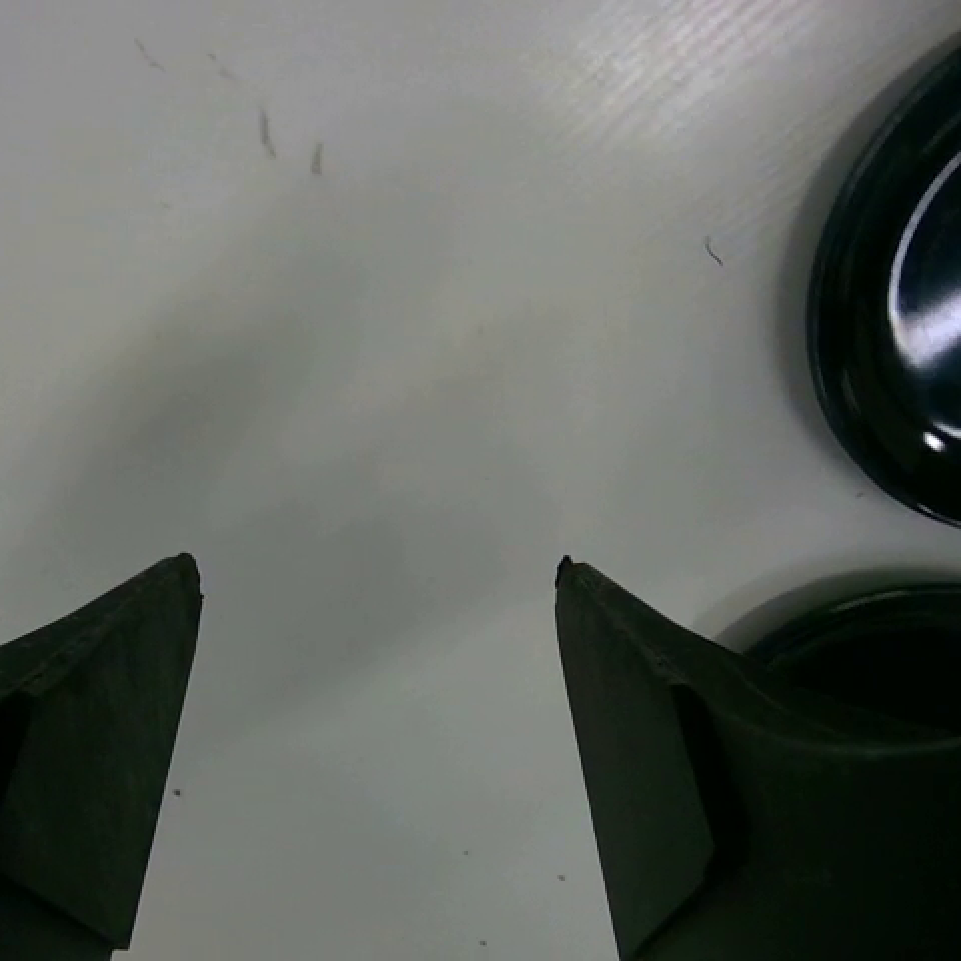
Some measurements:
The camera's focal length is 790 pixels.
(1) Tell me which way, left or right, the TCP should go for the glossy black plate at (927, 295). Return JSON.
Solution: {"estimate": "right"}
(2) how far is the glossy black plate at (927, 295) in front of gripper along the direction its pointing
In m, please. Return JSON.
Solution: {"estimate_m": 0.102}
